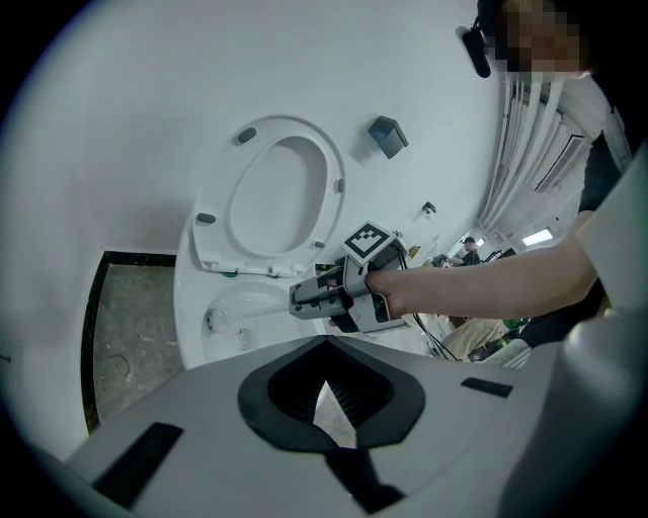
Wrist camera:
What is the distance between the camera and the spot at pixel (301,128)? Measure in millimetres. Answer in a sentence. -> The estimated depth of the spot at pixel (301,128) from the camera is 275 millimetres.
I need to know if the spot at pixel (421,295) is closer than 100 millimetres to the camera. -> no
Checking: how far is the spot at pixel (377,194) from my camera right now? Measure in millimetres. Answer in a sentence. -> The spot at pixel (377,194) lies at roughly 977 millimetres from the camera.
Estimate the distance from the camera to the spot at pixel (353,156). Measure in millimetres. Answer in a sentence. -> Relative to the camera, the spot at pixel (353,156) sits at a depth of 677 millimetres.
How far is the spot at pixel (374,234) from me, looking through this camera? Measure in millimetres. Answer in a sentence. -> The z-distance from the camera to the spot at pixel (374,234) is 217 millimetres.
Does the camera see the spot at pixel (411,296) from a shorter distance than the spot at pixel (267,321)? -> yes
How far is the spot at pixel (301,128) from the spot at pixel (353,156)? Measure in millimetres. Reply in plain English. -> Straight-line distance, the spot at pixel (301,128) to the spot at pixel (353,156): 509 millimetres.
